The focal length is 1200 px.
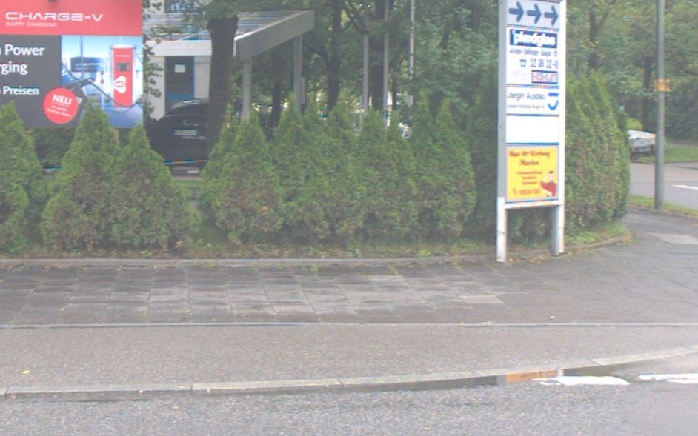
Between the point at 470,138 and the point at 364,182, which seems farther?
the point at 470,138

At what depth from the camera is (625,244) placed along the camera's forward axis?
14.9 m

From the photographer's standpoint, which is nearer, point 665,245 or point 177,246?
point 177,246

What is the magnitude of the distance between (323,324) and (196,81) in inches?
1054

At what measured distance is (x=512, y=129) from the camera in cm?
1320

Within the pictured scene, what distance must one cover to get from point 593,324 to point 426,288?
189 cm

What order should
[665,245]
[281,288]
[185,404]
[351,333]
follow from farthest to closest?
1. [665,245]
2. [281,288]
3. [351,333]
4. [185,404]

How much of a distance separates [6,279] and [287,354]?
4.07m

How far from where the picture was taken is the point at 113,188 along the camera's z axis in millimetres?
12312

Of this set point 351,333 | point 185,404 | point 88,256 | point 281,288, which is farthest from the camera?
point 88,256

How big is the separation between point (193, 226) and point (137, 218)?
590mm

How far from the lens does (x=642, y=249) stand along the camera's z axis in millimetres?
14809

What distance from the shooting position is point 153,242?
41.3ft

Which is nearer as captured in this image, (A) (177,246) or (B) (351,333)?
(B) (351,333)

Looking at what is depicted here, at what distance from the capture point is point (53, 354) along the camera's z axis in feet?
27.9

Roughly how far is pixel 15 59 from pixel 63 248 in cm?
222

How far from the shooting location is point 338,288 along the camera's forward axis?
11.3 meters

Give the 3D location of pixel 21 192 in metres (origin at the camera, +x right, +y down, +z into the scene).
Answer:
(-3.37, -0.25, 12.17)

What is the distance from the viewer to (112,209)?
488 inches

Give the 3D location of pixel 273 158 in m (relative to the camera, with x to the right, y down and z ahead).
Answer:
(-0.80, -0.60, 12.69)

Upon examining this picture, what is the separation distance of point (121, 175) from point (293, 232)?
2041 millimetres

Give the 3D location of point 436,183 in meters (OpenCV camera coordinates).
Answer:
(0.96, -0.36, 13.10)

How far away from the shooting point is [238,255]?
41.3 feet
